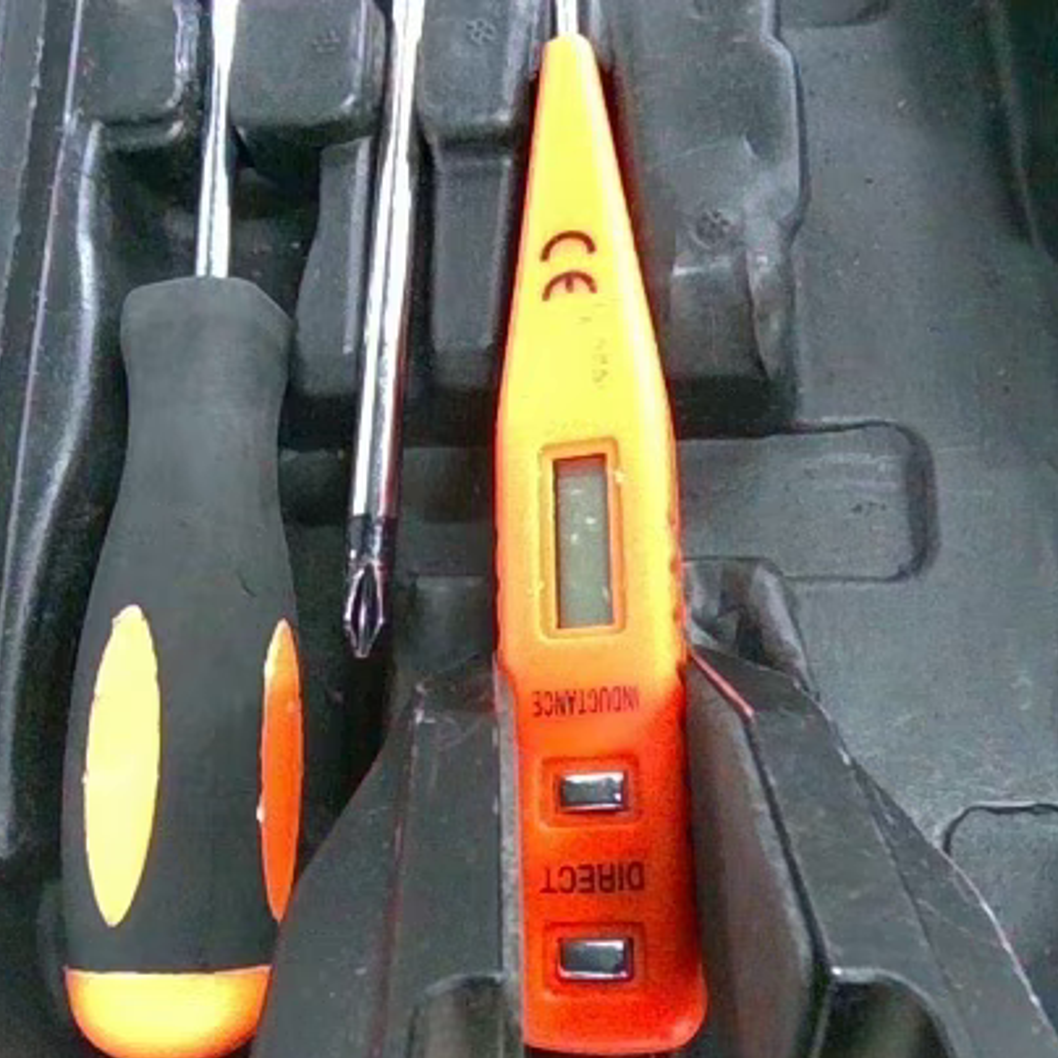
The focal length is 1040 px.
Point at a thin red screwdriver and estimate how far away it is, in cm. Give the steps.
Position in the image: (587, 525)
Opposite edges: (499, 533), (677, 523)
Apparent size = √((677 - 499)² + (533 - 523)²) = 178 px
Physical size ≈ 1.6 cm
Distance from the camera = focal length · physical size / apparent size = 1040 · 1.6 / 178 = 9.3 cm
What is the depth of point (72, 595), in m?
0.11
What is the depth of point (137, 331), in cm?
10.9
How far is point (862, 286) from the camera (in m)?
0.12
